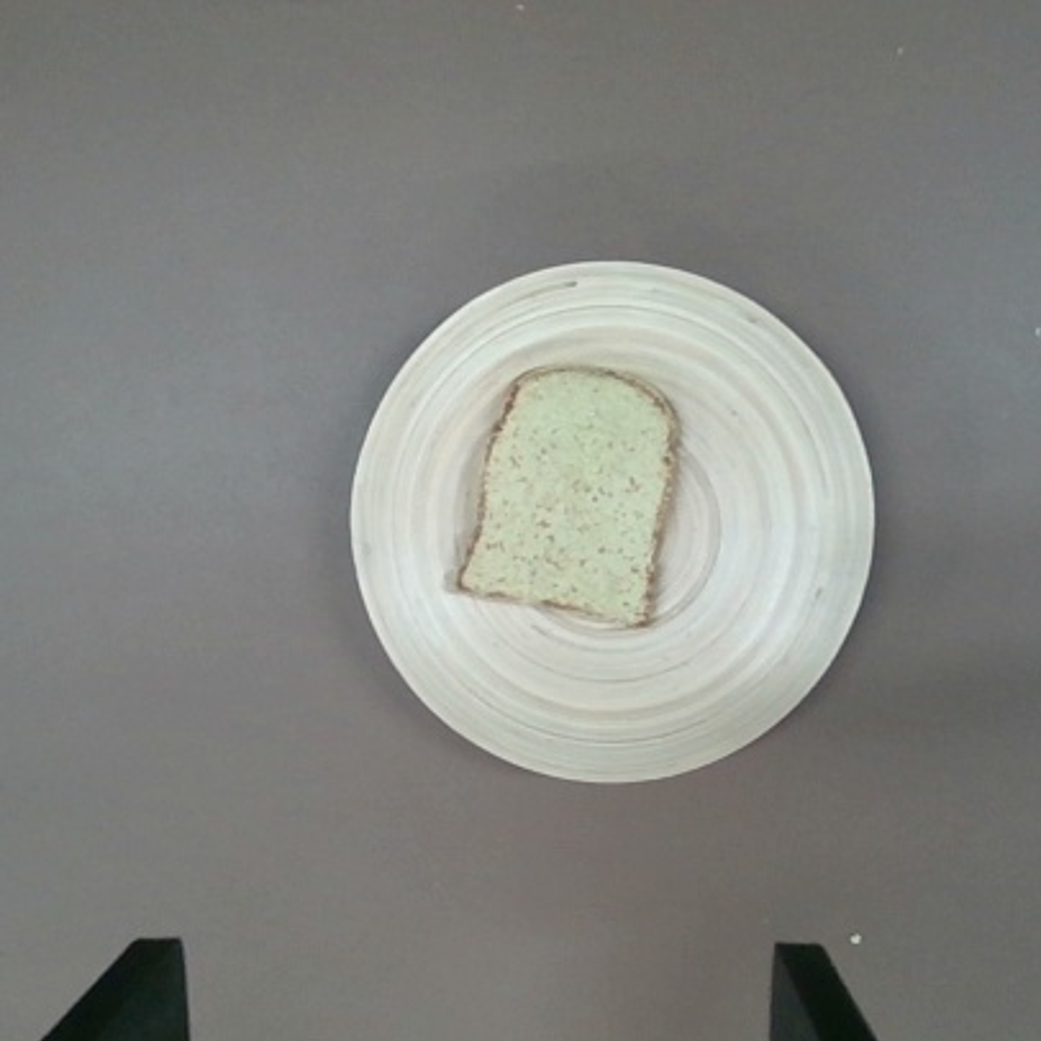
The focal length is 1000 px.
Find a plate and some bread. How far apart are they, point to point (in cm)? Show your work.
Plate: at (739, 619), depth ≈ 60.3 cm
Bread: at (578, 496), depth ≈ 58.6 cm
Offset in the image plane ≈ 12.2 cm
Depth offset = 60.3 − 58.6 = 1.7 cm
Distance = √(offset in the image plane² + depth offset²) = √(12.2² + 1.7²) = 12.3 cm
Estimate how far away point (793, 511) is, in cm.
58.5
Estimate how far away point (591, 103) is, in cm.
58.1
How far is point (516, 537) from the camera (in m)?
0.590
